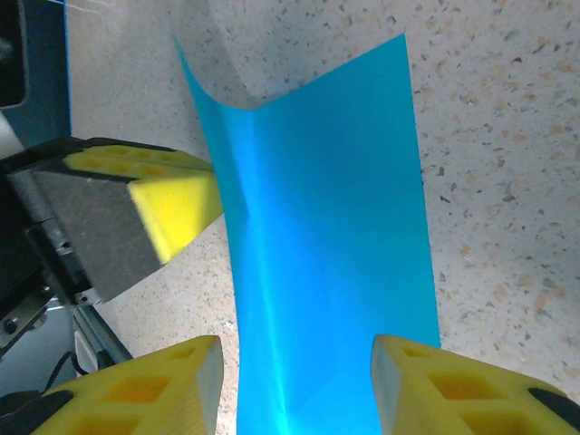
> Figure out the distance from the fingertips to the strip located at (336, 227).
0.08 m
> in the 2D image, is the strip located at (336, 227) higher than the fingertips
yes
